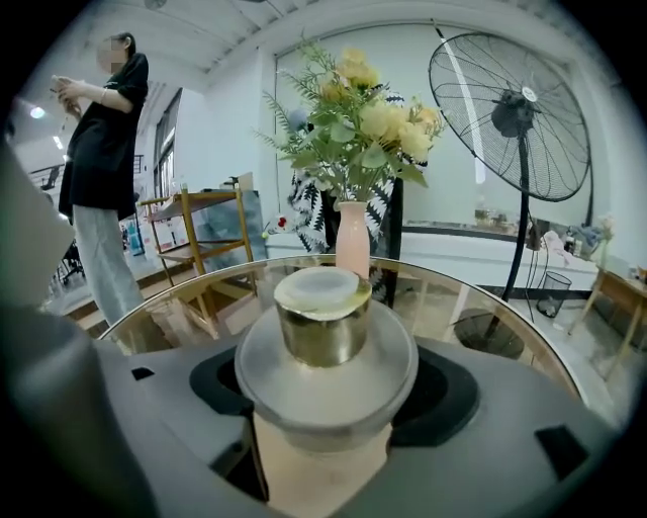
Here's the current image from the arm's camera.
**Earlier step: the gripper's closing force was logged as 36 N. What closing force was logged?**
36 N

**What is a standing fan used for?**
Moving air to cool people

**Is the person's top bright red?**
No, the person's top is black.

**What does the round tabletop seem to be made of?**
It seems to be made of clear glass.

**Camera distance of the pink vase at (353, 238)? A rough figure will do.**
23 centimetres.

